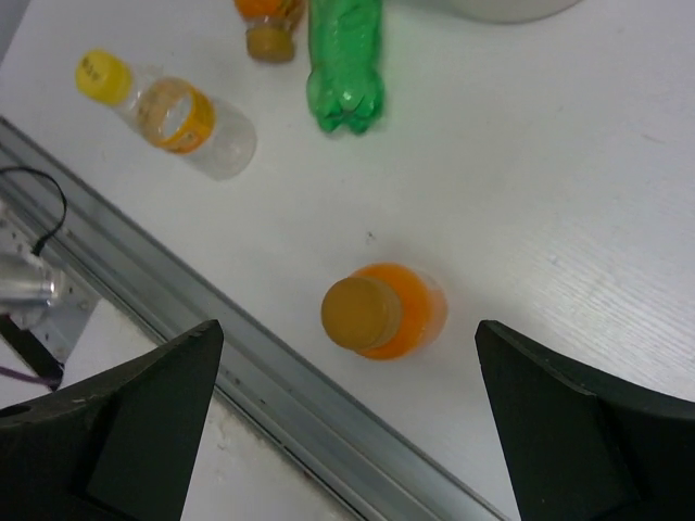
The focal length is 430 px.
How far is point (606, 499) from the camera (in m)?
0.07
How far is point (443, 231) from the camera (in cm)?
32.4
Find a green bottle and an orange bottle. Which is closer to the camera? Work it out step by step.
Green bottle: pixel (343, 86), depth: about 31.5 cm
Orange bottle: pixel (384, 312), depth: about 21.7 cm
Compare the depths: 21.7 < 31.5
Closer to the camera: orange bottle
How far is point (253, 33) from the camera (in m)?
0.36
